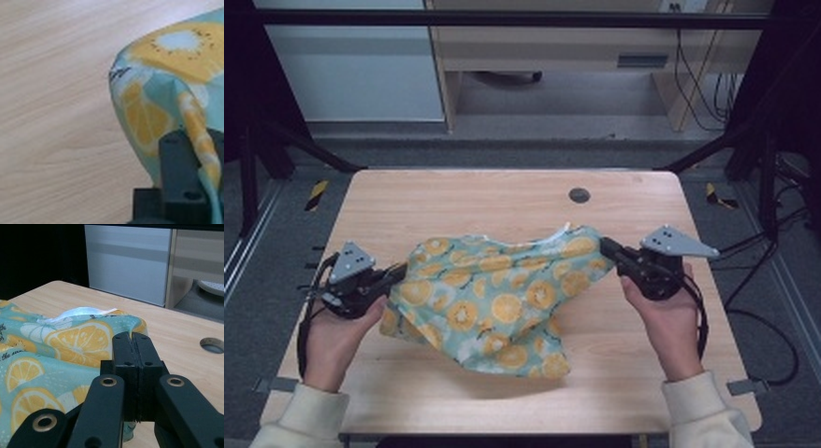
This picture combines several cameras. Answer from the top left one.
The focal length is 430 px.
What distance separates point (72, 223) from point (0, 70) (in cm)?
16.5

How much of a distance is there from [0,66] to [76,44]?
0.066 m

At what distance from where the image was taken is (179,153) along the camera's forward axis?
0.308ft

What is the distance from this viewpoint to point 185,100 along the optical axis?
0.364 ft

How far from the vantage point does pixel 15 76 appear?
35.8 cm

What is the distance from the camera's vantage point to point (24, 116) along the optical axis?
32.3 cm

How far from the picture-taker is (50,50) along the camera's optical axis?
379mm

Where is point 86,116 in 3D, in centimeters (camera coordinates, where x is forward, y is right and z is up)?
(31.6, -1.8, -0.3)

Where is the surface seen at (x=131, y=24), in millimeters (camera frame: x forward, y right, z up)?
(395, 19, 78)

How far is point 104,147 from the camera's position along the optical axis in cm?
29.2

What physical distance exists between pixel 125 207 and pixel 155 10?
0.217m

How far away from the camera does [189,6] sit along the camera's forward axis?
408 mm

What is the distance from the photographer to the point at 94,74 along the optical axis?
350 mm

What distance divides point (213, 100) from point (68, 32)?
264 mm

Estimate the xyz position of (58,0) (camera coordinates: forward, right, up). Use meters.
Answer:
(0.437, -0.051, 0.108)

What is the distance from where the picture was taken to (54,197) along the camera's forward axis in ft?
0.876
